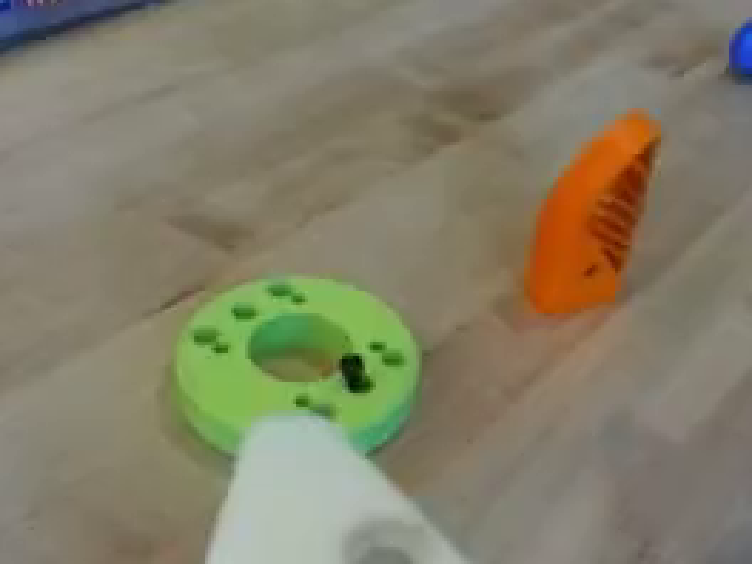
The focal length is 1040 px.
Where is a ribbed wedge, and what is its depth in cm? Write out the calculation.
Pixel: (593, 217)
Endpoints: (558, 313), (621, 115)
Apparent size = √((621 - 558)² + (313 - 115)²) = 208 px
Real size ≈ 9.0 cm
Depth = focal length × real size / apparent size = 1040 × 9.0 / 208 = 45.0 cm
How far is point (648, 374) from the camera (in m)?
0.433
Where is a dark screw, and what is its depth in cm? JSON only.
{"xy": [360, 371], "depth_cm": 37.6}
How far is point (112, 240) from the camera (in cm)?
44.7
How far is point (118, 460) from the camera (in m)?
0.356
